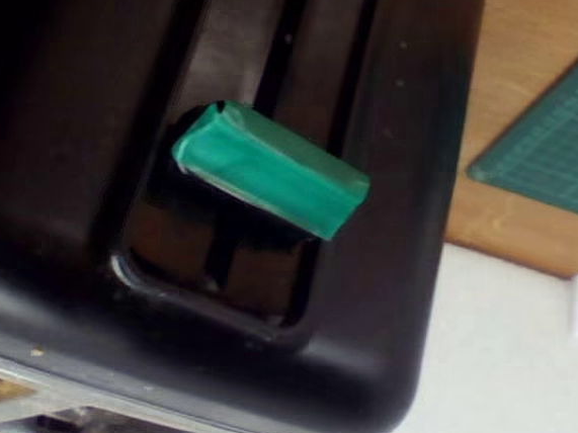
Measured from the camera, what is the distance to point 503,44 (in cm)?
48.0

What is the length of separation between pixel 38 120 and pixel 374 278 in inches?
5.01

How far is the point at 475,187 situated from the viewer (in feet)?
2.086

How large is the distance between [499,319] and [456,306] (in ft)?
0.149

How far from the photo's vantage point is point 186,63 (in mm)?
257

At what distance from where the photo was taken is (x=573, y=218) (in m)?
0.636

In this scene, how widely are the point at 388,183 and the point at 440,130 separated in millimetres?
48

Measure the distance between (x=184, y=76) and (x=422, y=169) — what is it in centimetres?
11.0

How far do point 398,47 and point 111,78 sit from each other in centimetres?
13.2

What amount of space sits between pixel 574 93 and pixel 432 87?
0.214 metres

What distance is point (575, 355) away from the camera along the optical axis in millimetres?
702

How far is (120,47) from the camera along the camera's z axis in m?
0.246

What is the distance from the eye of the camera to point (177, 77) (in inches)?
9.98

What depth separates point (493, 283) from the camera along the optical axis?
0.717 meters

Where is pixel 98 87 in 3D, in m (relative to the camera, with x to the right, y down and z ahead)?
(-0.059, -0.040, 0.238)

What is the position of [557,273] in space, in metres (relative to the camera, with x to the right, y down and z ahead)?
(0.269, 0.057, 0.730)

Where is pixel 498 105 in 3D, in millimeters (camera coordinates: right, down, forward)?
(152, -81, 534)

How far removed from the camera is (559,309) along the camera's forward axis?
0.719 m
